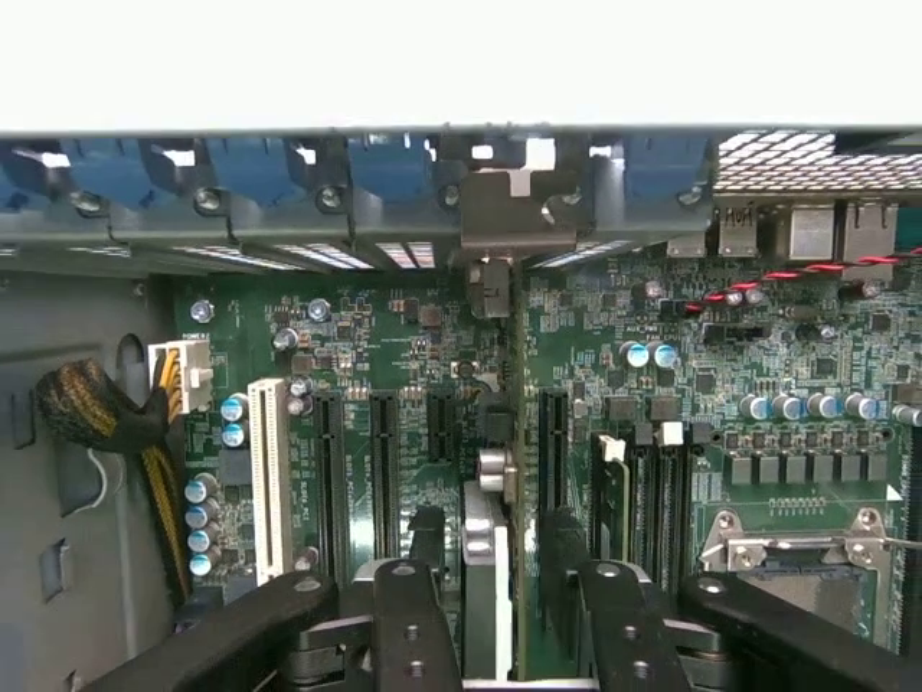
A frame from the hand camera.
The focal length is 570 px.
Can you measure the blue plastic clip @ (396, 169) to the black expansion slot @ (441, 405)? Around 13.0 centimetres, point to point.
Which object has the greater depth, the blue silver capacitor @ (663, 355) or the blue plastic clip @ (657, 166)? The blue silver capacitor, by depth.
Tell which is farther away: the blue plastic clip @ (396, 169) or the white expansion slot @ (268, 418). The white expansion slot, it's more distant.
